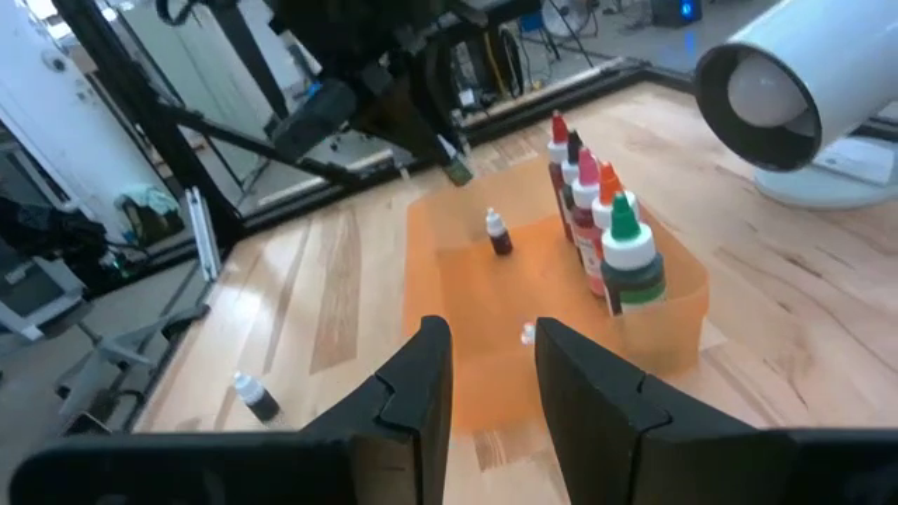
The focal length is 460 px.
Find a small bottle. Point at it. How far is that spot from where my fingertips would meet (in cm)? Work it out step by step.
Where the fingertips would meet: at (494, 333), depth ≈ 10.9 cm
Small bottle: at (634, 261), depth ≈ 24.4 cm
Forward = object depth - fingertip depth = 24.4 - 10.9 = 13.5 cm
Right of the fingertips ≈ 8.8 cm
Down from the fingertips ≈ -1.5 cm
Total distance = sqrt(forward^2 + right^2 + down^2) = sqrt(13.5^2 + 8.8^2 + (-1.5)^2) = 16.2 cm
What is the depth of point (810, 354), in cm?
26.1
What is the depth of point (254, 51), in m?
4.545
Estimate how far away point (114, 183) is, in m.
3.558
